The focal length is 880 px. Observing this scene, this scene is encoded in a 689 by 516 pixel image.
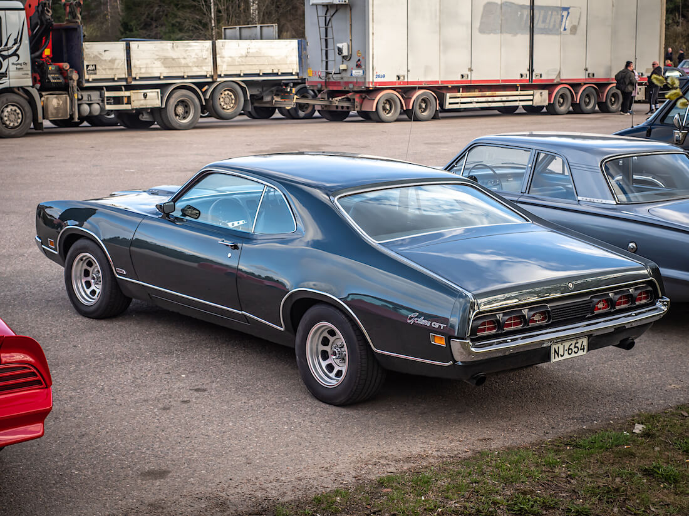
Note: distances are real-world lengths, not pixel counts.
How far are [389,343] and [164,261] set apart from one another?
2.08 meters

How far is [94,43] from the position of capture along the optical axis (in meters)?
23.4

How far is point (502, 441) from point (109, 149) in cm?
1724

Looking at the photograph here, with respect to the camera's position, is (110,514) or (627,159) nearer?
(110,514)

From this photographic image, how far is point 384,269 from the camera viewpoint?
471 centimetres

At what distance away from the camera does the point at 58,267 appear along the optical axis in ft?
28.1

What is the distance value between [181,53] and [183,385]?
67.8ft

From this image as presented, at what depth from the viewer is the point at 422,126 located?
87.2 ft

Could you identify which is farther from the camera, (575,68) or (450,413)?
(575,68)

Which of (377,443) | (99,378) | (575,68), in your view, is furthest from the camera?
(575,68)

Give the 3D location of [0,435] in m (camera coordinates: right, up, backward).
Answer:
(-1.36, -0.70, -3.49)

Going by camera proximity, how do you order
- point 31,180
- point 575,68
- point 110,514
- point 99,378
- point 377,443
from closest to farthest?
1. point 110,514
2. point 377,443
3. point 99,378
4. point 31,180
5. point 575,68

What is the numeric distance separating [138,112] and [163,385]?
21754 millimetres

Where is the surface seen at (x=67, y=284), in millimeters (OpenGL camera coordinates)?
(-2143, -204, -6832)

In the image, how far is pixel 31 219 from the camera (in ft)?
36.7

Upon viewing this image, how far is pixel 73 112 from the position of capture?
76.8 feet

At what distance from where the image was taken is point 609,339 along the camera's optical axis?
493cm

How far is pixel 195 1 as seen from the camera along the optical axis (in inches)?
2174

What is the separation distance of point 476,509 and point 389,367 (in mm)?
1126

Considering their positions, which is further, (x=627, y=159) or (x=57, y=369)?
(x=627, y=159)

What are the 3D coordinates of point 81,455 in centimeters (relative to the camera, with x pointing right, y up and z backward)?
(-129, -97, -434)

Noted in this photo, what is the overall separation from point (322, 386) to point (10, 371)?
76.5 inches

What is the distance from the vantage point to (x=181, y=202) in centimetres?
626
